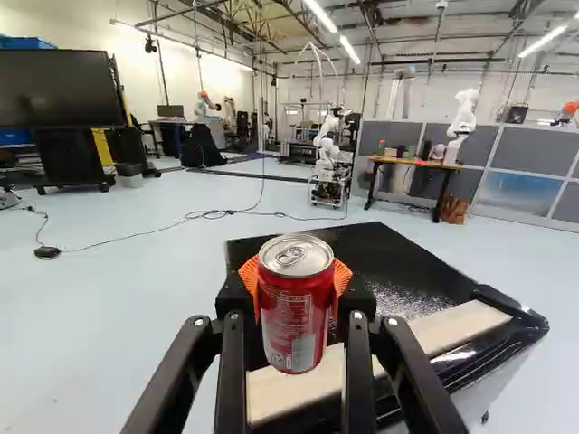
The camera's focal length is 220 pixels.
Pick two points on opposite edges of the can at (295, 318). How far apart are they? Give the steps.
Physical span ~ 11.2 cm
Edges: (295, 234), (295, 373)
Span in pixels = 373 - 234 = 139 px
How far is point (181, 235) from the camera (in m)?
2.127
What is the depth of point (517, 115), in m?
2.611
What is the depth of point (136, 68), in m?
4.947
